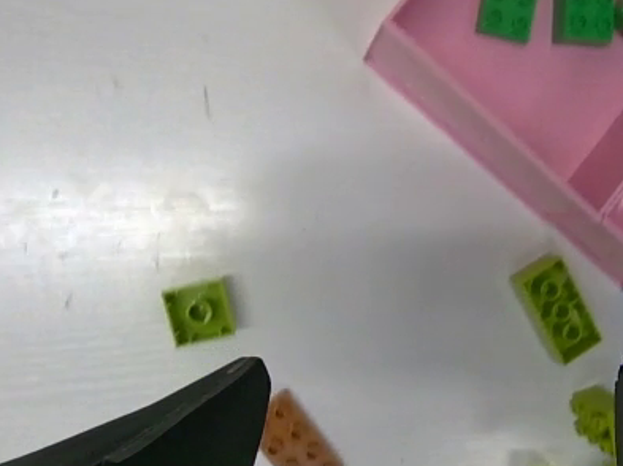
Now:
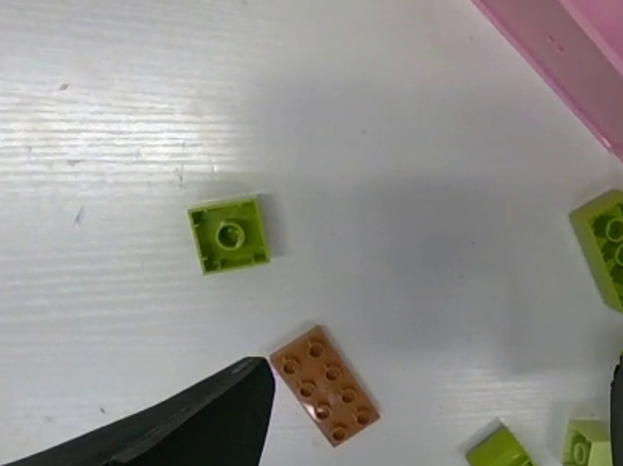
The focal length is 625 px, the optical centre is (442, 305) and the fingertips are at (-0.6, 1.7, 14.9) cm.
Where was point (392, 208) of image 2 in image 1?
[346, 280]
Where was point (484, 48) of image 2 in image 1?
[420, 139]
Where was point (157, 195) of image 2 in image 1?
[136, 280]
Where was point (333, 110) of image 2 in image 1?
[290, 198]
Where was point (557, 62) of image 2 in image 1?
[482, 148]
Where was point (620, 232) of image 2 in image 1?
[554, 291]
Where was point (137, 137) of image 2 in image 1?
[118, 231]
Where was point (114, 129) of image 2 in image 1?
[99, 225]
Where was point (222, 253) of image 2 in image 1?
[192, 328]
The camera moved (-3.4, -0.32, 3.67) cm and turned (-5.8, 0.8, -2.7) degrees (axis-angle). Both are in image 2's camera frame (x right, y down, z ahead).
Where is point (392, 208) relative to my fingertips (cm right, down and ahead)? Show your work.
Same point in image 1: (346, 280)
Lens distortion: small
Corrected for the turn = (346, 280) rotated by (5.8, -0.8, 2.7) degrees = (339, 211)
Shift in x = 339 − 392 = -53 px
Pixels from centre = 339 − 442 = -103 px
Depth = (focal length × move right − pixels from centre × move ahead) ÷ shift = (625 × (-3.4) − (-103) × 3.67) ÷ (-53) = (-2125 − (-378.01)) ÷ (-53) = -1746.99 ÷ (-53) = 33.0 cm
Right of the camera = (x − centre x) × depth ÷ focal length = (392 − 442) × 33.0 ÷ 625 = -2.6 cm
Down from the camera = (y − centre y) × depth ÷ focal length = (208 − 305) × 33.0 ÷ 625 = -5.1 cm
From the fingertips = (right, down, depth) − fingertips = (-2.6, -5.1, 33.0) − (-0.6, 1.7, 14.9) = (-2.0, -6.8, 18.1) cm
If I closed now, would that point be between the fingertips? no
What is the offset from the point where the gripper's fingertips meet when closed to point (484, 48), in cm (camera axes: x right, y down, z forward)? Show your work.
Same point in image 1: (420, 139)
Lens distortion: small
Corrected for the turn = (420, 139) rotated by (5.8, -0.8, 2.7) degrees = (420, 68)
Shift in x = 420 − 484 = -64 px
Pixels from centre = 420 − 442 = -22 px
Depth = (focal length × move right − pixels from centre × move ahead) ÷ shift = (625 × (-3.4) − (-22) × 3.67) ÷ (-64) = (-2125 − (-80.74)) ÷ (-64) = -2044.26 ÷ (-64) = 31.9 cm
Right of the camera = (x − centre x) × depth ÷ focal length = (484 − 442) × 31.9 ÷ 625 = 2.1 cm
Down from the camera = (y − centre y) × depth ÷ focal length = (48 − 305) × 31.9 ÷ 625 = -13.1 cm
From the fingertips = (right, down, depth) − fingertips = (2.1, -13.1, 31.9) − (-0.6, 1.7, 14.9) = (2.7, -14.8, 17.0) cm
If I closed now, would that point be between the fingertips? no
